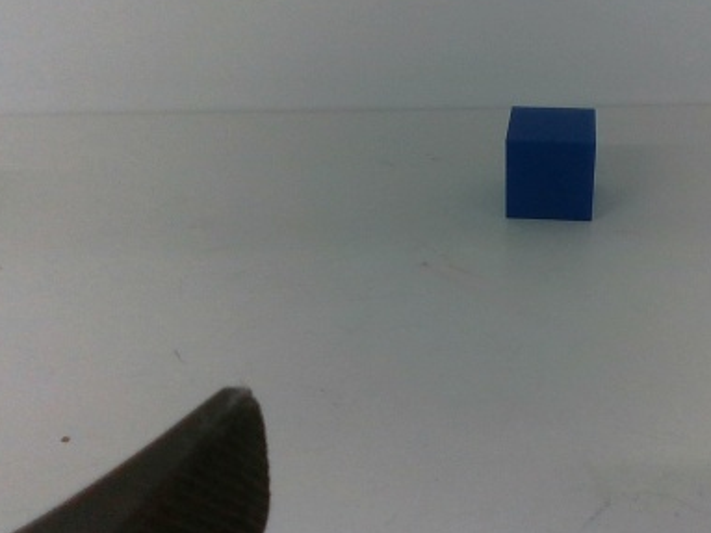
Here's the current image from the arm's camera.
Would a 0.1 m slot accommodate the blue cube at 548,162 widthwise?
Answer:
yes
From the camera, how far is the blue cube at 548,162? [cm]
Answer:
~46.8 cm
